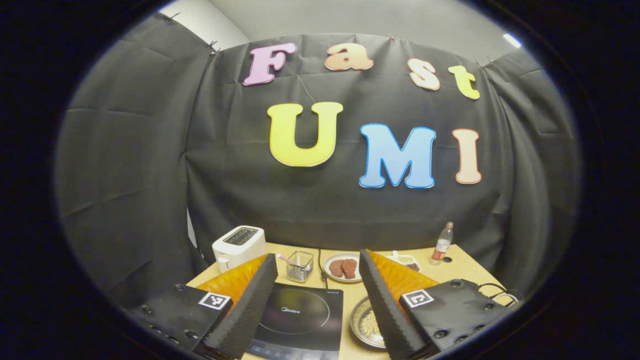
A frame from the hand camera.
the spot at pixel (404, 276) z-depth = 9 centimetres
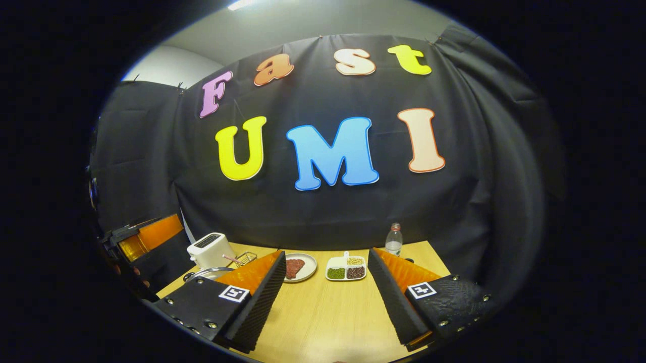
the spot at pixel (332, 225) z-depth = 68 centimetres
